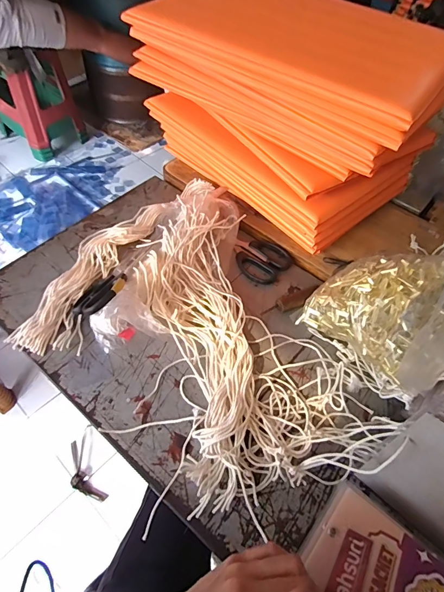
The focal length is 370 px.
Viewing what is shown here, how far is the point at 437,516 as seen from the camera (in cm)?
34.2

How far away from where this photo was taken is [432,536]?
0.352 metres

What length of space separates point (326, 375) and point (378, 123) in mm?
278

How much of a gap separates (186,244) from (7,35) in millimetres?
1669

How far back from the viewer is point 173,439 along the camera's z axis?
1.312 ft

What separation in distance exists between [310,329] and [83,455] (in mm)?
998

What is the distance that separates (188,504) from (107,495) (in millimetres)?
913

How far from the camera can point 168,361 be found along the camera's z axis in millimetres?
453

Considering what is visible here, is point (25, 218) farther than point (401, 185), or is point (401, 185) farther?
point (25, 218)

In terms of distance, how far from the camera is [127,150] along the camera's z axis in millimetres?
2177

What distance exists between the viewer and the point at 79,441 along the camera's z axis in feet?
3.937

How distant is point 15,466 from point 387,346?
1237 millimetres

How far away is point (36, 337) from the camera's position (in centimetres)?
45.5

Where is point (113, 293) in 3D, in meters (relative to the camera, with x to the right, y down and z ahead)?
(-0.132, -0.003, 0.443)

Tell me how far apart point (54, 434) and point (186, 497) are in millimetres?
1024

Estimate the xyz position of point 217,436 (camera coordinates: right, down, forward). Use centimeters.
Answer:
(-0.5, 14.7, 38.2)

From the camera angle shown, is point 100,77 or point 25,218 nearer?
point 25,218

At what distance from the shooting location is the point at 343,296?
439 mm

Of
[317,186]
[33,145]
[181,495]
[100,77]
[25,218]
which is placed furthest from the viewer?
[100,77]

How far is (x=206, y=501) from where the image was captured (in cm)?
36.5

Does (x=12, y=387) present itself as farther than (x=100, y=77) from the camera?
No

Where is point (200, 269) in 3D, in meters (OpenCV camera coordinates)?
(-0.031, -0.038, 0.524)

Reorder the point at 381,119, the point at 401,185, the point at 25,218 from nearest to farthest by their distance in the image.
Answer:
the point at 381,119 < the point at 401,185 < the point at 25,218
